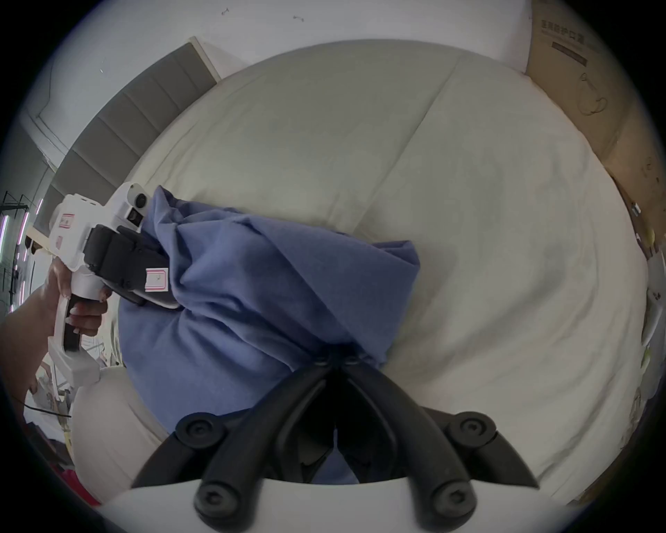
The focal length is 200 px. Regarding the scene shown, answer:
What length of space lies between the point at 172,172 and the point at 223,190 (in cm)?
19.2

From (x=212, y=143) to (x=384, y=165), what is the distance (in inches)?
9.97

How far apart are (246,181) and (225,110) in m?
0.295

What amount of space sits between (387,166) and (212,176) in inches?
7.13

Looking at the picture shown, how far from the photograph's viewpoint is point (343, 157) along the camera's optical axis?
5.46 inches

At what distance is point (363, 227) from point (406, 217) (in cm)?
2.7

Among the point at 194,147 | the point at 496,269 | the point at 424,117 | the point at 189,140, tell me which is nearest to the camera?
the point at 496,269

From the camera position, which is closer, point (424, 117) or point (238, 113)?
point (424, 117)

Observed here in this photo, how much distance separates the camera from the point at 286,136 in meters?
0.167

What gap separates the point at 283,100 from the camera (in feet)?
0.699

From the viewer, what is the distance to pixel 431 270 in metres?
0.099

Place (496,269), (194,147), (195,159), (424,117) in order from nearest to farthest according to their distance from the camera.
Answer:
(496,269)
(424,117)
(195,159)
(194,147)

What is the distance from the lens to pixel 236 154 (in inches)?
7.02

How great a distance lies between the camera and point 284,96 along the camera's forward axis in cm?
21.8

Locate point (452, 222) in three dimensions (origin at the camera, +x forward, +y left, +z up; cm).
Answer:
(10.4, -7.3, 2.7)

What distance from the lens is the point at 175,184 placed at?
0.203 meters

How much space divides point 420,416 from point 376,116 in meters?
0.221

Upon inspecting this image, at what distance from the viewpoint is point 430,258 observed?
10.0 centimetres

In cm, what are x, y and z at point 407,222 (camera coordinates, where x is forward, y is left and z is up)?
(11.0, -4.4, 2.6)

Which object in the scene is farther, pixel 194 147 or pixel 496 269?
pixel 194 147

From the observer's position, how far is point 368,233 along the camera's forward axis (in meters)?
0.112

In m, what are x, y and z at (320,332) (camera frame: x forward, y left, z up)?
(0.101, 0.007, -0.035)
